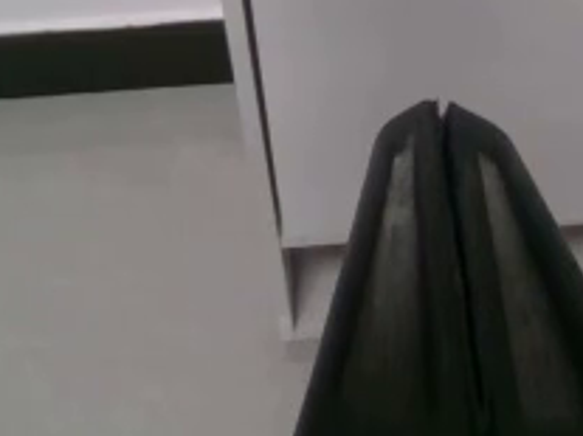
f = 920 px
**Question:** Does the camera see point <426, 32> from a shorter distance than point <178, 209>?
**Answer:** Yes.

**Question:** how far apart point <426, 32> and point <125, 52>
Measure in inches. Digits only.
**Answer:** 14.7

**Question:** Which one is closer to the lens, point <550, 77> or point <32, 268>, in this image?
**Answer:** point <550, 77>

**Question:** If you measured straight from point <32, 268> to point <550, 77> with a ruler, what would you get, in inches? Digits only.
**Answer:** 16.0

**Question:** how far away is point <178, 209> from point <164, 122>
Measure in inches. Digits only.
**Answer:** 3.2

